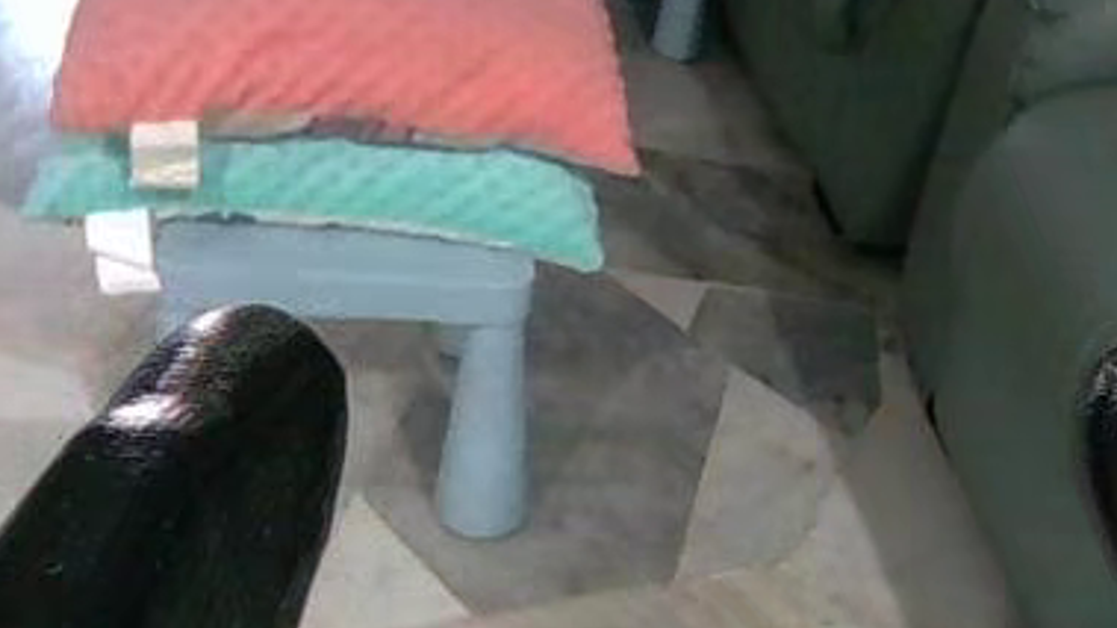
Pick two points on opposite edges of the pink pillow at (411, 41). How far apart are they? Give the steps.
True span ≈ 41.2 cm
Endpoints: (75, 15), (618, 57)
Apparent span = sqrt((618 - 75)^2 + (57 - 15)^2) = 545 px
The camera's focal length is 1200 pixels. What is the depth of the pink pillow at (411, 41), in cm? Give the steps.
Distance from the camera = focal length * true span / apparent span = 1200 * 41.2 / 545 = 90.7 cm
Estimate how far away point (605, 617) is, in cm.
106.9
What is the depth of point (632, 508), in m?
1.178
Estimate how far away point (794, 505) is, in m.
1.223
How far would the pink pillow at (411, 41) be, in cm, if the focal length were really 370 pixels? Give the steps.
Distance from the camera = focal length * true span / apparent span = 370 * 41.2 / 545 = 28.0 cm
